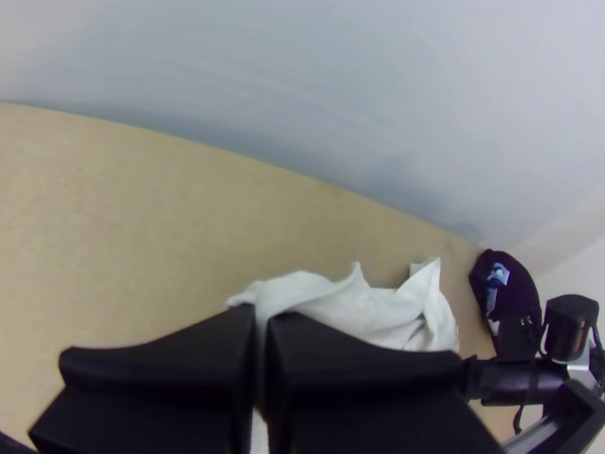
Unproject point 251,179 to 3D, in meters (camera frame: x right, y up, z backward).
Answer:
(-0.065, 0.062, -0.367)

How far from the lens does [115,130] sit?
295 millimetres

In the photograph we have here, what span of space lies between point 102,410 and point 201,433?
16mm

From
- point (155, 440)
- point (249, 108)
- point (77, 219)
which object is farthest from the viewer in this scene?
point (249, 108)

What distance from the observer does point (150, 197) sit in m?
0.284

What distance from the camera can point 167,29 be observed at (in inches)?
9.28

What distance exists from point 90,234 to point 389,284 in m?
0.388

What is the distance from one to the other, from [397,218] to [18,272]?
54.1 cm

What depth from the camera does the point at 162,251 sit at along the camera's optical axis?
0.264 m

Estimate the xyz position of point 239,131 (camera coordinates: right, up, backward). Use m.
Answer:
(-0.085, 0.132, -0.379)

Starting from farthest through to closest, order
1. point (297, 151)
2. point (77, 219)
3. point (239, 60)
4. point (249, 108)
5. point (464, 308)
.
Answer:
point (464, 308), point (297, 151), point (249, 108), point (239, 60), point (77, 219)

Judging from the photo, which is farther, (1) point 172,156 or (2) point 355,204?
(2) point 355,204

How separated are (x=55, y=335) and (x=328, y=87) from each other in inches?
15.94

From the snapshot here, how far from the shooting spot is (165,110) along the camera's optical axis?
1.070 feet

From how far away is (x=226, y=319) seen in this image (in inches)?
2.95

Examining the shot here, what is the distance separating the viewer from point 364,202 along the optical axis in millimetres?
466

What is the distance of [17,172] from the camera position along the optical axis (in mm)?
202

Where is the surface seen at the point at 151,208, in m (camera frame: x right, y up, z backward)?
(-0.159, 0.020, -0.278)

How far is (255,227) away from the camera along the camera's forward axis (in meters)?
0.335

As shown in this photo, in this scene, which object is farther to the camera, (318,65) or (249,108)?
(249,108)

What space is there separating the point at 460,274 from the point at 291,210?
15.71 inches

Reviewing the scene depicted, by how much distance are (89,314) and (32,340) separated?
0.066 meters

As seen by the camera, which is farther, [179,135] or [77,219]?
[179,135]
